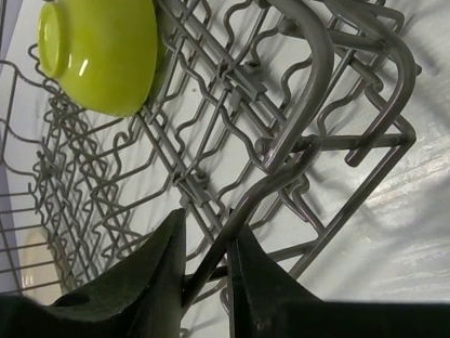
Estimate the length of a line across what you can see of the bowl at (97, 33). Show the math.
Real size ≈ 8.9 cm
Edge pixels: (39, 44), (157, 44)
Size in pixels = 157 - 39 = 118 px
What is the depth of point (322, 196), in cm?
20.2
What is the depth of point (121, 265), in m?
0.094
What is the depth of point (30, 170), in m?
0.635
